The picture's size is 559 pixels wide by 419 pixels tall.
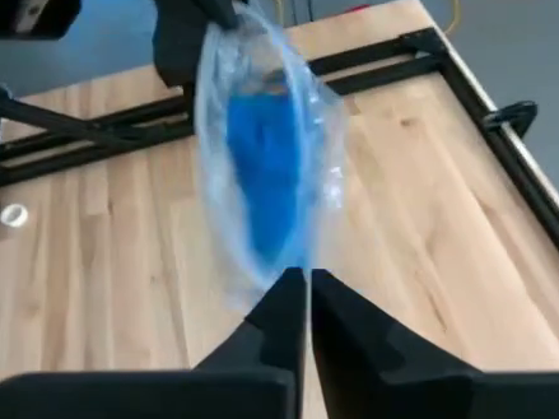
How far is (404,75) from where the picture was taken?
0.65 meters

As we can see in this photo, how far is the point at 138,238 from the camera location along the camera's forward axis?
555 millimetres

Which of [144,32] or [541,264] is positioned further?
[144,32]

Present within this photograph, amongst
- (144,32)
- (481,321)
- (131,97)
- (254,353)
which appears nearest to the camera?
(254,353)

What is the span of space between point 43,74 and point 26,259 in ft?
6.12

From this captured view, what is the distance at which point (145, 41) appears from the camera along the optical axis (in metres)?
2.09

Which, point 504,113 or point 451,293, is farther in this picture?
point 504,113

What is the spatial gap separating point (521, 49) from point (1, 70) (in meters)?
2.51

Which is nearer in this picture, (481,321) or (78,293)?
(481,321)

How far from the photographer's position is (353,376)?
6.8 cm

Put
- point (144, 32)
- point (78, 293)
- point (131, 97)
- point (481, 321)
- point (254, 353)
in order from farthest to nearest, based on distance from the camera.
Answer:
1. point (144, 32)
2. point (131, 97)
3. point (78, 293)
4. point (481, 321)
5. point (254, 353)

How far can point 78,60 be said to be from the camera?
2077 millimetres

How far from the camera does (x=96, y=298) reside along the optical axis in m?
0.52

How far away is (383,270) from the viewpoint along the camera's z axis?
1.639 ft

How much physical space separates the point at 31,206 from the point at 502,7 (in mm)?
2190

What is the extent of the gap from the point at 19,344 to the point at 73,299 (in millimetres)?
79

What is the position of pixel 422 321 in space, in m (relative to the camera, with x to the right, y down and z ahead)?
(0.160, 0.126, 0.465)

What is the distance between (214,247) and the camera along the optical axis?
536 mm

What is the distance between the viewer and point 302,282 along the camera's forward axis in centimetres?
9.6

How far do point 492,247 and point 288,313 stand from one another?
1.621 ft

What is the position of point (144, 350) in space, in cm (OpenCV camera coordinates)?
(-15.9, 16.6, 47.7)

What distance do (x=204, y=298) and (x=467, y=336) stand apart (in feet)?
1.00

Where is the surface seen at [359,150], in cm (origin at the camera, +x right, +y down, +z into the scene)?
(11.4, -8.3, 59.2)
